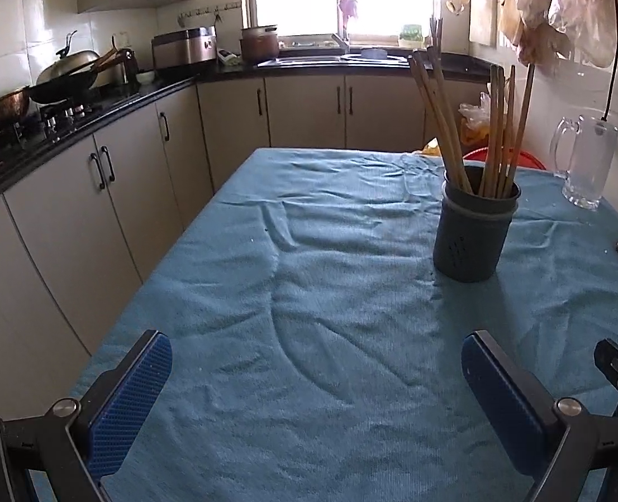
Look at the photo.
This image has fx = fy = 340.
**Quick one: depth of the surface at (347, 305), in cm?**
32.2

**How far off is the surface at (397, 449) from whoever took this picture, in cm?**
20.5

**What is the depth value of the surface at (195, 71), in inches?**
58.3

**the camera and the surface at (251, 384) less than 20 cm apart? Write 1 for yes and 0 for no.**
0

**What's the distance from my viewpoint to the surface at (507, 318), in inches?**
11.5

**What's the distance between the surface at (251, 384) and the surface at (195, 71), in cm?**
166.2

